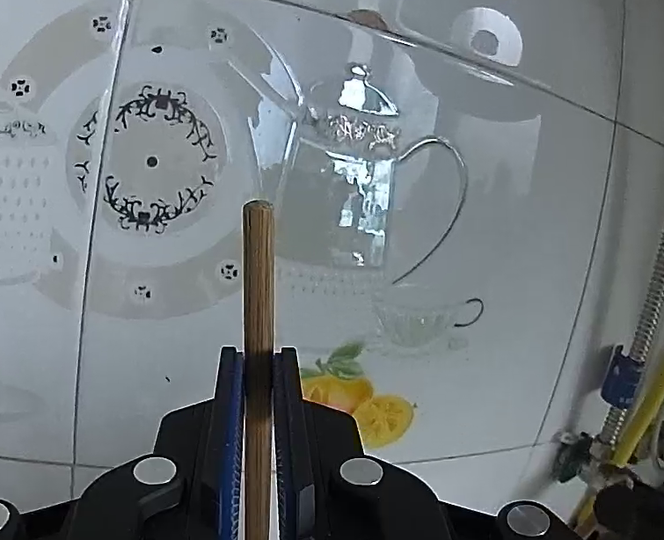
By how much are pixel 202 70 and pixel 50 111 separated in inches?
2.82

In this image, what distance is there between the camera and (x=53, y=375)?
235 millimetres

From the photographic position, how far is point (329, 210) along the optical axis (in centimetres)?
27.2

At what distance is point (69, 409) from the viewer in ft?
0.796

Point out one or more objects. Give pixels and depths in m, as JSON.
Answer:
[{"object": "wooden chopstick", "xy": [258, 289], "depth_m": 0.122}]

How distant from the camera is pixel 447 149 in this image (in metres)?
0.292

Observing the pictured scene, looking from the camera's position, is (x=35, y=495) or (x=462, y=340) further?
(x=462, y=340)

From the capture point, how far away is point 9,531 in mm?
61

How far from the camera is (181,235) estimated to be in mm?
244

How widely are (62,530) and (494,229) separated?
295mm

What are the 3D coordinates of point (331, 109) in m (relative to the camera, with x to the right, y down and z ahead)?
(0.001, -0.079, 0.259)

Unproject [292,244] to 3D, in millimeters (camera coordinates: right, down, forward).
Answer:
(-20, -13, 268)

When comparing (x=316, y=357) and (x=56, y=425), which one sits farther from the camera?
(x=316, y=357)

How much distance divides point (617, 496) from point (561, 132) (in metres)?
0.234

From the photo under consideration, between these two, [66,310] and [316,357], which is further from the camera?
[316,357]

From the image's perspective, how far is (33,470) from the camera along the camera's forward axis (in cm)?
24.2

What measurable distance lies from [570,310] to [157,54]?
32.0 cm

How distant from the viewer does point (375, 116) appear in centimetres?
27.0
